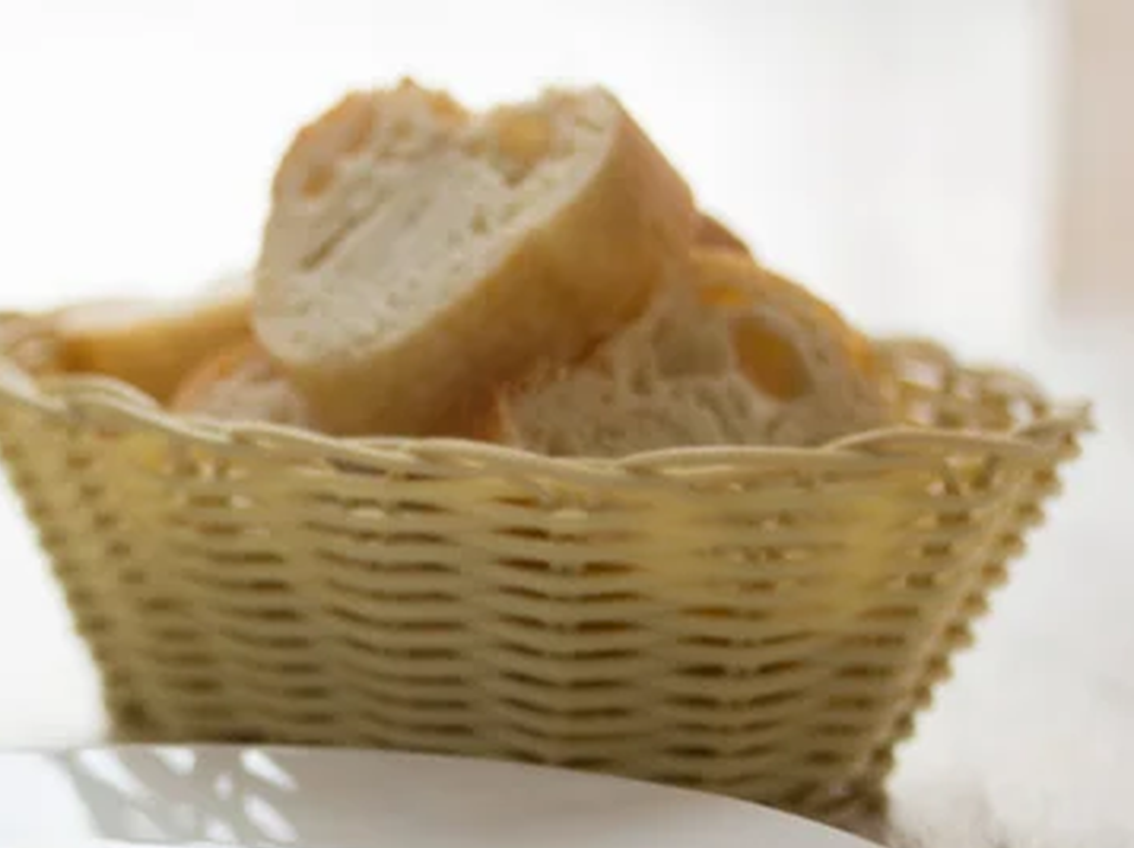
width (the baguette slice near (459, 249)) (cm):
6.1
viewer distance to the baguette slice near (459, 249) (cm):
81.1
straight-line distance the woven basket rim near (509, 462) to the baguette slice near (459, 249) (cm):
9.2
